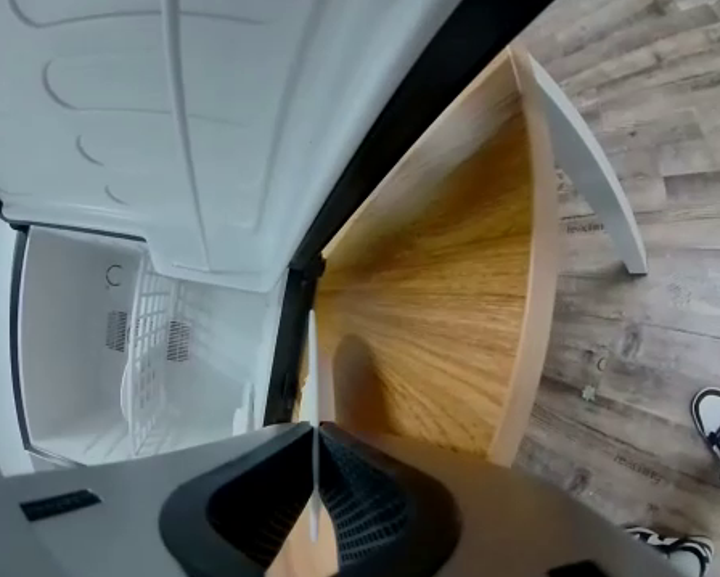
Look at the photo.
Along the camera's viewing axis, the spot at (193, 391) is 438 mm out.
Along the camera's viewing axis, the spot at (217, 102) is 98 mm out.
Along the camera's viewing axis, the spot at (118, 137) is 98 mm out.
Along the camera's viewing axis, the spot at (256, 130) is 120 mm out.
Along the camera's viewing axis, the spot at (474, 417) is 98 mm out.
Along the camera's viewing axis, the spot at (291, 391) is 346 mm out.
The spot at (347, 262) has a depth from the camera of 272 mm.
